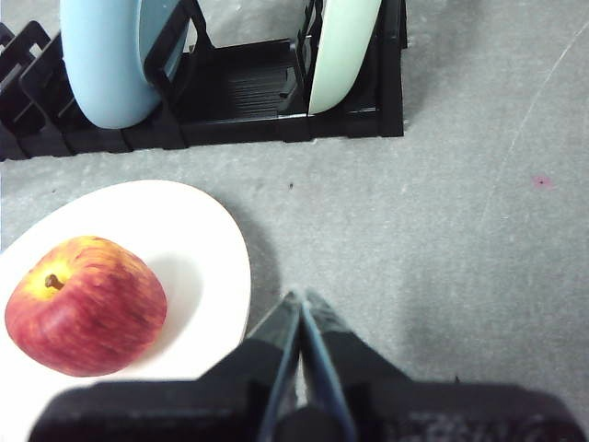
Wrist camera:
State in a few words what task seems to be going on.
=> handling a fruit on a plate
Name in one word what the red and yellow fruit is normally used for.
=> eating
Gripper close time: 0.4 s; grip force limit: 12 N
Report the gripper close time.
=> The gripper close time is 0.4 s.
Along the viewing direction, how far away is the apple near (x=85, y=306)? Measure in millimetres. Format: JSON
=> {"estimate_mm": 199}
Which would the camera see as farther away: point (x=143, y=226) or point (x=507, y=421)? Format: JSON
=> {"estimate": "point (x=143, y=226)"}
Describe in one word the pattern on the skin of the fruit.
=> streaked
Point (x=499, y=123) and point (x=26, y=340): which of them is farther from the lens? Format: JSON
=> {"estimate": "point (x=499, y=123)"}
